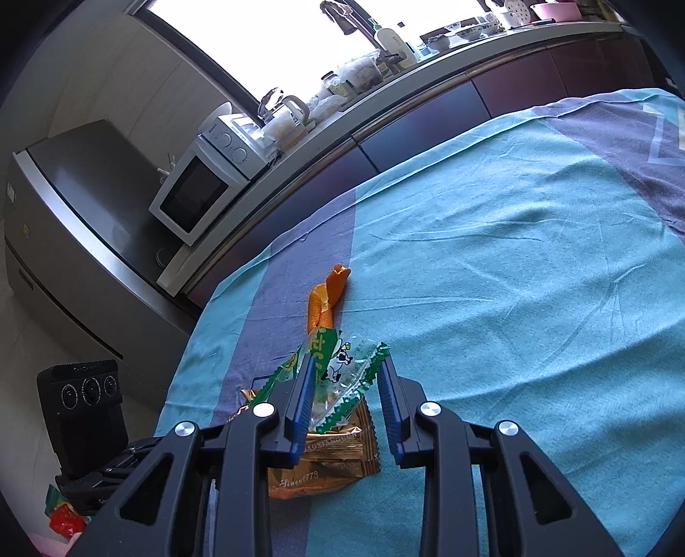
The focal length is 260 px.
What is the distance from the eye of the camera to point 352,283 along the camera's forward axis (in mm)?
229

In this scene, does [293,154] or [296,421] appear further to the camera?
[293,154]

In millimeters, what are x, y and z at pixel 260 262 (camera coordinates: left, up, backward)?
(142, 56, -423)

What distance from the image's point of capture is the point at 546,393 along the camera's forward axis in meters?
0.08

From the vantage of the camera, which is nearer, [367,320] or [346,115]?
[367,320]

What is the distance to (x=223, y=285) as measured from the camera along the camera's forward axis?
20.27 inches

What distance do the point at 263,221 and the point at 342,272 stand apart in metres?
0.51

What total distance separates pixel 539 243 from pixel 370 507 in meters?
0.18

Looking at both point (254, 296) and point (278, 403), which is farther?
point (254, 296)

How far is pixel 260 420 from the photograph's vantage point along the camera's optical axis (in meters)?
0.07

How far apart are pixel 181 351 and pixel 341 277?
0.90 m

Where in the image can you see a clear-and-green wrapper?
[343,364]

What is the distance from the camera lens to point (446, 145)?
262mm

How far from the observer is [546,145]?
159 millimetres

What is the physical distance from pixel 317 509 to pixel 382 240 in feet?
0.73

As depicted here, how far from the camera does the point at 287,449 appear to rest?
0.216 feet

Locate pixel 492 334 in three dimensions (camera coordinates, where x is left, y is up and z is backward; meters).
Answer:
(-0.078, -0.020, -0.122)

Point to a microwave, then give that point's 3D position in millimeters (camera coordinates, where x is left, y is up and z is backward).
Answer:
(201, 189), at (497, 371, -759)

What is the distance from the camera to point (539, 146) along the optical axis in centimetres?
16.5
